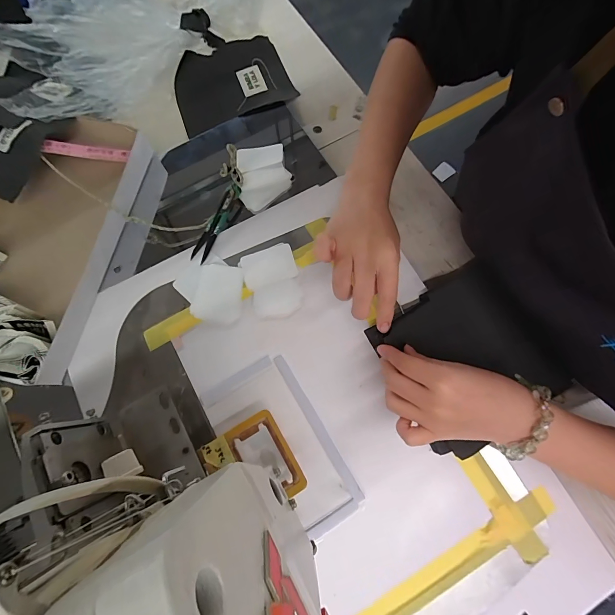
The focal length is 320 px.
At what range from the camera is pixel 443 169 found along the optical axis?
143.5 cm

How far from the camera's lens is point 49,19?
0.420 m

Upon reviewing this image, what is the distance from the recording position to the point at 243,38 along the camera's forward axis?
1.599 ft

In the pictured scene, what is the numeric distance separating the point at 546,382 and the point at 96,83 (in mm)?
614

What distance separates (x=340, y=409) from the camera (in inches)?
13.11

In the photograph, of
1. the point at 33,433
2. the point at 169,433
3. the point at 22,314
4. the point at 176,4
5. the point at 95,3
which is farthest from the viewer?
the point at 176,4

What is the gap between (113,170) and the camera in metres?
0.403

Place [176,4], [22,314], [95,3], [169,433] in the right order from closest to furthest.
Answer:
[169,433], [22,314], [95,3], [176,4]

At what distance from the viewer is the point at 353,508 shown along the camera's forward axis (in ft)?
1.005

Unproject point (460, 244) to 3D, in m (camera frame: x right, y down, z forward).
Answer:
(0.191, -0.078, 0.394)

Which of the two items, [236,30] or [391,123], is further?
[236,30]

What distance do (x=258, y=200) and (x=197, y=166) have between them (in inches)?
5.03

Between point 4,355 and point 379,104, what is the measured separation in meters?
0.460

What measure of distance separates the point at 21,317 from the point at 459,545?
495mm

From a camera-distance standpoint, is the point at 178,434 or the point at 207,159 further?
the point at 207,159

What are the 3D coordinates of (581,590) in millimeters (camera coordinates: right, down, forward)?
(247, 256, 287)

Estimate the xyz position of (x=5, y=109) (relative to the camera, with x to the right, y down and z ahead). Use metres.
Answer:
(-0.353, -0.232, 0.371)

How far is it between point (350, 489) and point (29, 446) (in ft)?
0.877

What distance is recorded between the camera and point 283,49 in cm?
48.9

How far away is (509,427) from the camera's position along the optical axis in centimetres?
25.6

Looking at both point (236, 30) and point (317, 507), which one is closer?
point (317, 507)

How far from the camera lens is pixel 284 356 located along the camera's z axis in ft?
1.135

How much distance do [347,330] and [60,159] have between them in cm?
40.2
